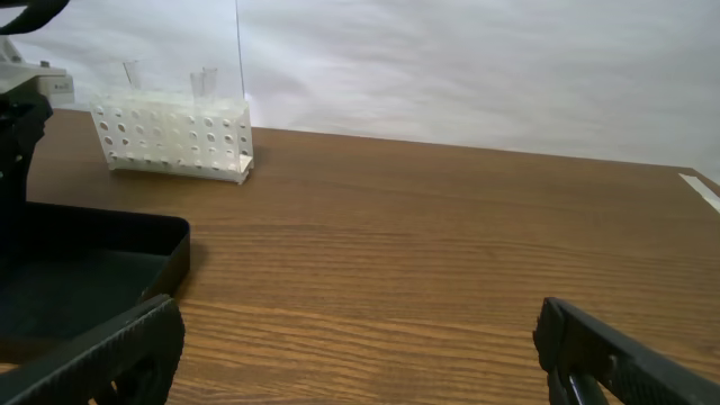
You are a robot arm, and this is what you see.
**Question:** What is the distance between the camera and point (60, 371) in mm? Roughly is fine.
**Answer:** 64 mm.

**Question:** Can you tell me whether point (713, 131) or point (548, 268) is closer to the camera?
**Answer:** Point (548, 268).

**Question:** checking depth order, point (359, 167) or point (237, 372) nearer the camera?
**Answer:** Point (237, 372).

